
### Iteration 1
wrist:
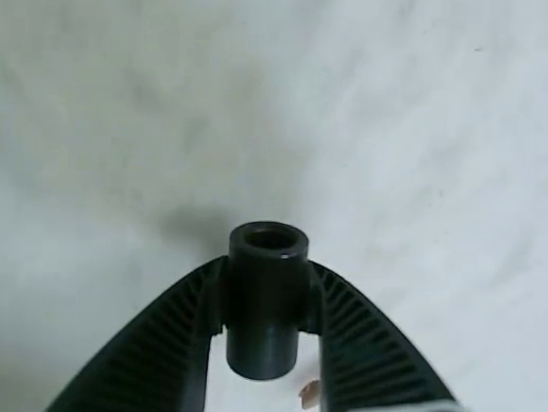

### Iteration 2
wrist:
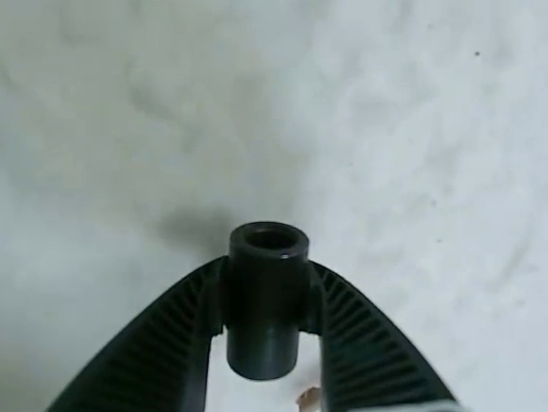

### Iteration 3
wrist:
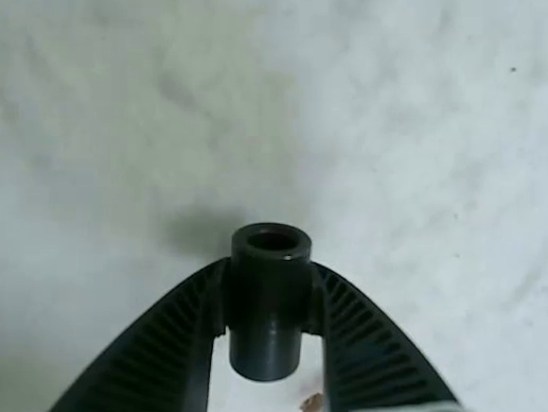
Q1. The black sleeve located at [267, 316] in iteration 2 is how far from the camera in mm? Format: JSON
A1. {"estimate_mm": 116}

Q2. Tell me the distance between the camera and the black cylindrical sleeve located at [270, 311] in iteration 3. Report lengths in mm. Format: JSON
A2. {"estimate_mm": 117}

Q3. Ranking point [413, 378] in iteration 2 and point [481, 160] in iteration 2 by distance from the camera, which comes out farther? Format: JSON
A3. {"estimate": "point [481, 160] in iteration 2"}

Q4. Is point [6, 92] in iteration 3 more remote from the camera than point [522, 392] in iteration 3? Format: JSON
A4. {"estimate": false}

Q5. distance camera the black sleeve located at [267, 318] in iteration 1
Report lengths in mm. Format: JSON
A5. {"estimate_mm": 118}

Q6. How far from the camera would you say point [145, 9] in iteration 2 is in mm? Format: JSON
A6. {"estimate_mm": 127}

